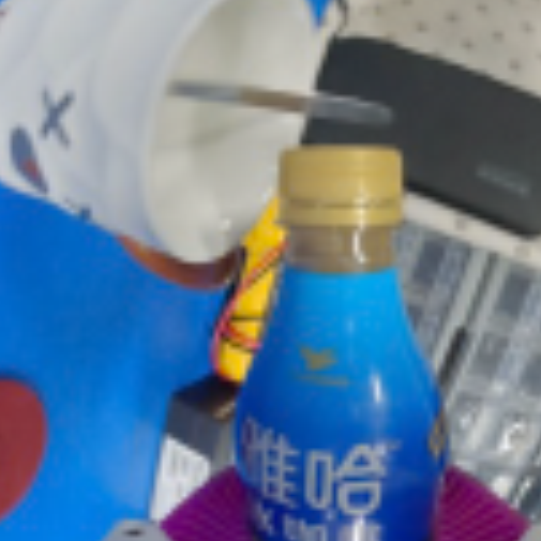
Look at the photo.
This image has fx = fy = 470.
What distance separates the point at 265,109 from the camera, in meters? 0.156 m
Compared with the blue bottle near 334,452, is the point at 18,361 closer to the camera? No
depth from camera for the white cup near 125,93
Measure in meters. 0.086 m
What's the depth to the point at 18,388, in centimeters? 19.1 cm
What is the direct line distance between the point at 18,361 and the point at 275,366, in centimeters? 15.2 cm
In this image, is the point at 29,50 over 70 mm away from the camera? Yes
